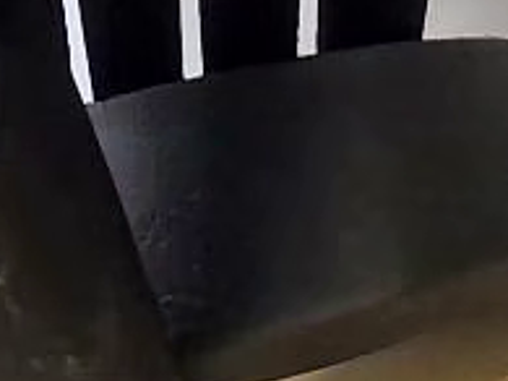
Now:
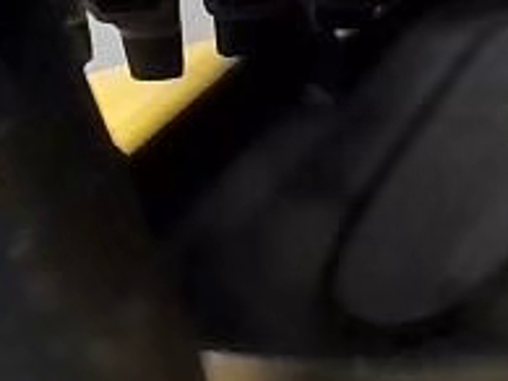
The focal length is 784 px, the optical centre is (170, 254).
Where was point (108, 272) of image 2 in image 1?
on the gripper
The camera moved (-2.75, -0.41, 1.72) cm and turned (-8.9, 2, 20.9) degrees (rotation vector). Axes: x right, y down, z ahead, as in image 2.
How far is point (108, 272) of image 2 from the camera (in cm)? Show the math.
In image 1: it moves with the camera, so can't triangulate
Depth ≈ 6.3 cm
